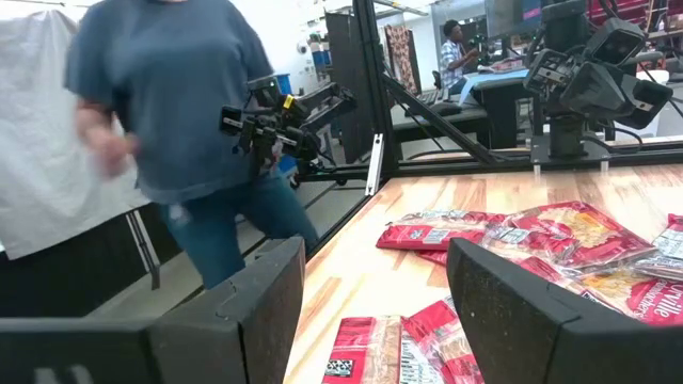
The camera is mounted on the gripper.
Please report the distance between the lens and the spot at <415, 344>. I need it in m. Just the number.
0.303

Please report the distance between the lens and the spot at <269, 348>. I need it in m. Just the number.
0.074

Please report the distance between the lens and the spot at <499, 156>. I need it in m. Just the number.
0.702

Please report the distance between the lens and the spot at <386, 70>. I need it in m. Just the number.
0.755

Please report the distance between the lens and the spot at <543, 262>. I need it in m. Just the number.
0.371

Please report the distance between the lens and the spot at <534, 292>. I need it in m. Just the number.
0.070

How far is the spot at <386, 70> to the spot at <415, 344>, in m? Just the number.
0.603

